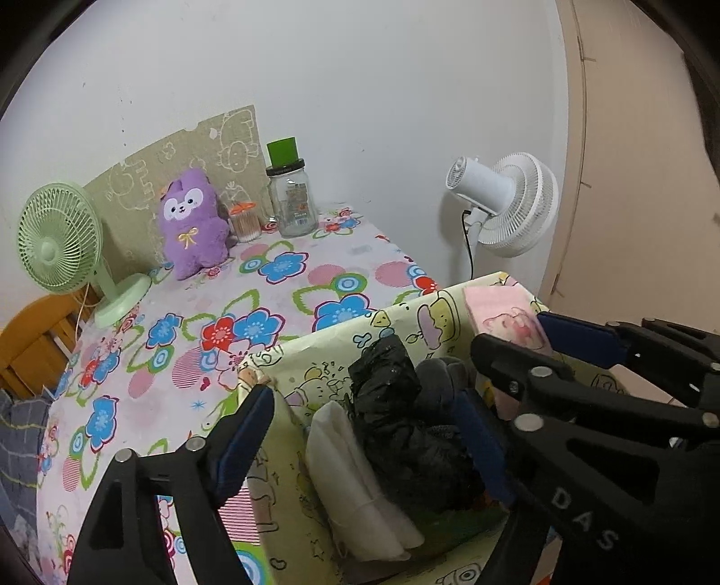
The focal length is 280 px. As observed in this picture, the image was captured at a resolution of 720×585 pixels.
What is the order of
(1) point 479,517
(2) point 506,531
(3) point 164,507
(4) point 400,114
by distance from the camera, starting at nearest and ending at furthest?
(2) point 506,531, (1) point 479,517, (3) point 164,507, (4) point 400,114

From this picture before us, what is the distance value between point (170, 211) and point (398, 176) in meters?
0.54

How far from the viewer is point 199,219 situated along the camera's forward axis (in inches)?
16.98

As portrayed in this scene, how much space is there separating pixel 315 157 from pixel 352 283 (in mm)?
374

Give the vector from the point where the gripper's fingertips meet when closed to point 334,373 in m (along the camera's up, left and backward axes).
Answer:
(-0.003, 0.018, -0.045)

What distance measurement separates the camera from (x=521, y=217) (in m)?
0.52

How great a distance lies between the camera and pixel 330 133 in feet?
1.72

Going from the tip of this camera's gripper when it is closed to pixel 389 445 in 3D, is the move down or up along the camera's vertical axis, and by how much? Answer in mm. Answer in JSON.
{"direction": "down", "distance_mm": 25}

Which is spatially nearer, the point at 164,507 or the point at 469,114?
the point at 164,507

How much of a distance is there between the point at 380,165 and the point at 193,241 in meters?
0.46

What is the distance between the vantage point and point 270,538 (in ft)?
0.26

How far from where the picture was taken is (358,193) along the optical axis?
0.64 metres

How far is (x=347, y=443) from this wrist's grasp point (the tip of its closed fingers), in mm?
29

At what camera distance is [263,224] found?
1.898 feet

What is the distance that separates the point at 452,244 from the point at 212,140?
0.74 m

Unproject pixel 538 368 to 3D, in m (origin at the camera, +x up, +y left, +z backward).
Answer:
(-0.018, -0.058, -0.076)

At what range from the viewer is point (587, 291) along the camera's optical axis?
85.2cm

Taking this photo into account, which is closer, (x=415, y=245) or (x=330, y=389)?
(x=330, y=389)

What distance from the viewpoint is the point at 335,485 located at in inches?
4.52

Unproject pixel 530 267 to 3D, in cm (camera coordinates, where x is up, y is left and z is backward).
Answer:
(20.6, -74.1, -105.3)

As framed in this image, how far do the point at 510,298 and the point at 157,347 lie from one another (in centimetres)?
42.1

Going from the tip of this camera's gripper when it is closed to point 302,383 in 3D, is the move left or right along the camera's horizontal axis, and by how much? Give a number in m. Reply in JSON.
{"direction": "left", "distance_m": 0.039}

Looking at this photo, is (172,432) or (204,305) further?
(204,305)

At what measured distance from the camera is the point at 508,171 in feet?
1.85

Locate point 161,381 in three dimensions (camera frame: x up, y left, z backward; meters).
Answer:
(-0.083, 0.249, -0.270)

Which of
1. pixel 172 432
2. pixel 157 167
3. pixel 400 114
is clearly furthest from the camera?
pixel 400 114

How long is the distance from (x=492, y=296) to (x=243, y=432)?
0.433 ft
